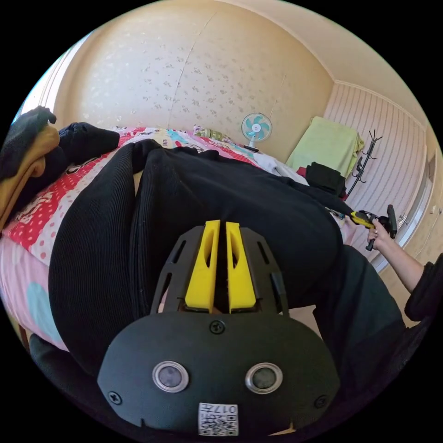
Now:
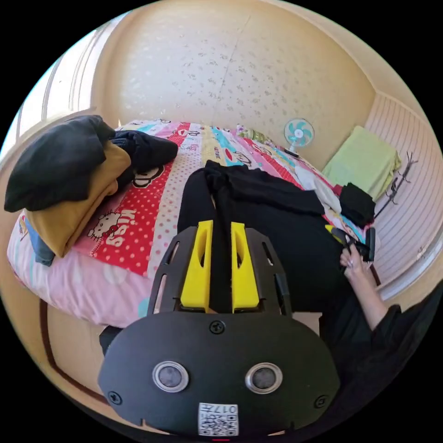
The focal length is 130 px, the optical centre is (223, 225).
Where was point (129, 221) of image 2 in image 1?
[45, 200]
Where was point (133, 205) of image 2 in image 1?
[57, 188]
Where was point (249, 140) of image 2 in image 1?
[206, 138]
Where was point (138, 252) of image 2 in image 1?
[35, 228]
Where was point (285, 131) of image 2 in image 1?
[242, 127]
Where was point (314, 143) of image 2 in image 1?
[274, 138]
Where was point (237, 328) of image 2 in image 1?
on the gripper
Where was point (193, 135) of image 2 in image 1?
[145, 134]
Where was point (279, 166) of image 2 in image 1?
[236, 154]
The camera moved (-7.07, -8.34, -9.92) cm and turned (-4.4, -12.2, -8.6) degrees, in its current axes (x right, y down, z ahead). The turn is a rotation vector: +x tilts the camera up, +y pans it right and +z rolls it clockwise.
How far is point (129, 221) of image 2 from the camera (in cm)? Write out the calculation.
In image 1: (45, 200)
Lens distortion: too large to triangulate
Depth by eye ≈ 23.3 cm
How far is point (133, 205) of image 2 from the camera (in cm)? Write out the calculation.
In image 1: (57, 188)
Lens distortion: too large to triangulate
Depth by eye ≈ 27.1 cm
